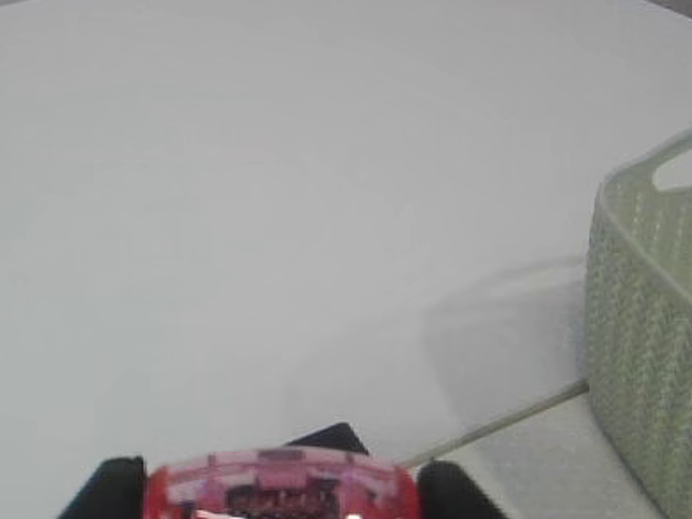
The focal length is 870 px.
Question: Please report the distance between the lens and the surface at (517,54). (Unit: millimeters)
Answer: 637 millimeters

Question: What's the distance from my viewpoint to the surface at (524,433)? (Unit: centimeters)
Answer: 33.4 centimeters

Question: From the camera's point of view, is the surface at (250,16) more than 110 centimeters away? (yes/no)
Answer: no

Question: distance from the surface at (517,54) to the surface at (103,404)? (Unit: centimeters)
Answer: 42.3 centimeters

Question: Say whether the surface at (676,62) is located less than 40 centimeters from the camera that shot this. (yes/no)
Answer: no

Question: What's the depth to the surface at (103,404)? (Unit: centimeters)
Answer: 33.3 centimeters

